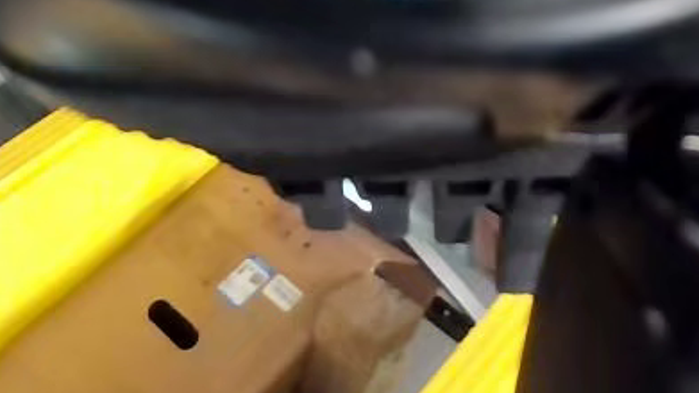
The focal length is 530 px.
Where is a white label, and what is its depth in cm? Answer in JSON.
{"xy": [249, 277], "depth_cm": 61.6}
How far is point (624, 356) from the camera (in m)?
0.05
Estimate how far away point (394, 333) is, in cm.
57.9
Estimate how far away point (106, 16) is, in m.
0.05
